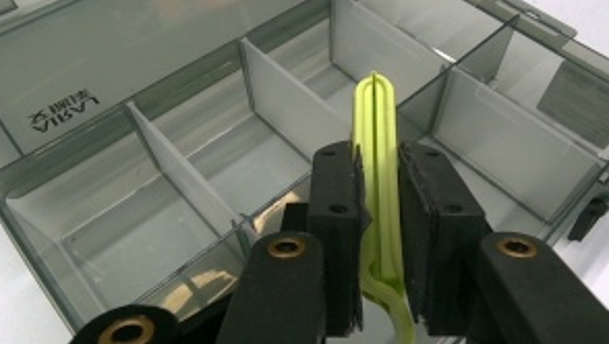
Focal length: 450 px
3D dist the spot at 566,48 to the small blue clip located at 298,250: not in this picture
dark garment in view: no
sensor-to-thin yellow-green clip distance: 0.098 meters
